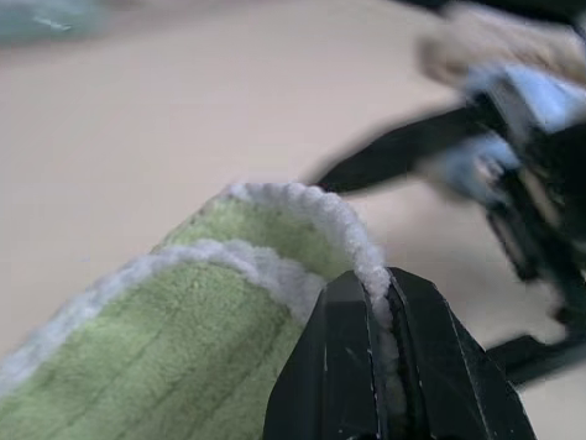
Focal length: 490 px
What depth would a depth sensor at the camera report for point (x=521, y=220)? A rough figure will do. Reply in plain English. The camera is separated from point (x=521, y=220) by 18 cm.
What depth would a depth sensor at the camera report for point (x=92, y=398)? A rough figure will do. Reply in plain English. The camera is separated from point (x=92, y=398) by 11 cm.
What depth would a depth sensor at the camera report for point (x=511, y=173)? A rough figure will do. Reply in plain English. The camera is separated from point (x=511, y=173) by 19 cm.
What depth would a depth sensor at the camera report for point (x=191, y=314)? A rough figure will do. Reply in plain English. The camera is separated from point (x=191, y=314) by 12 cm.
